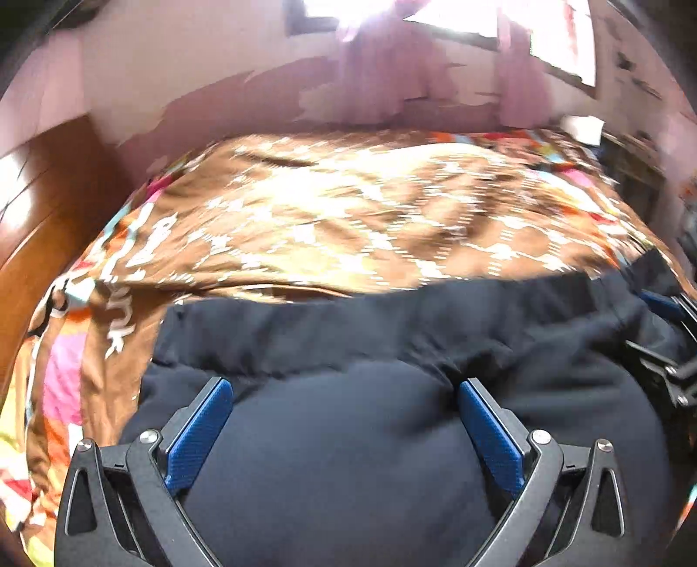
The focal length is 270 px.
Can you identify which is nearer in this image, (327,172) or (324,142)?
(327,172)

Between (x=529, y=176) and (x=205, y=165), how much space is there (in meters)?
0.76

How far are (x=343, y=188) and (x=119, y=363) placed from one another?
41.7cm

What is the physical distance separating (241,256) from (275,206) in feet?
0.34

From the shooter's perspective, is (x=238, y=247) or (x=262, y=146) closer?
(x=238, y=247)

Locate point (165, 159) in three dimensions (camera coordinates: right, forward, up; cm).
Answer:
(-76.0, 83.2, 61.4)

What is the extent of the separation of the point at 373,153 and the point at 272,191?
37.7 centimetres

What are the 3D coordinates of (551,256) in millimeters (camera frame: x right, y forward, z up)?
(275, 275, 63)

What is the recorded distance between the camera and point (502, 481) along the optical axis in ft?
0.20

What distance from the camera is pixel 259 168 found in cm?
57.5

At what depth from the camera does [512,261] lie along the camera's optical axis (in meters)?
0.29

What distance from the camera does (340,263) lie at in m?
0.30

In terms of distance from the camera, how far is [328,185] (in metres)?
0.40

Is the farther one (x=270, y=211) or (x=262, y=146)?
(x=262, y=146)

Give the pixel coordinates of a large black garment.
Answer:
[340,436]

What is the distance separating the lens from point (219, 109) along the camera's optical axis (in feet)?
2.47

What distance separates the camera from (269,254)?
11.87 inches

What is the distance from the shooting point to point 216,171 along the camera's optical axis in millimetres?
568
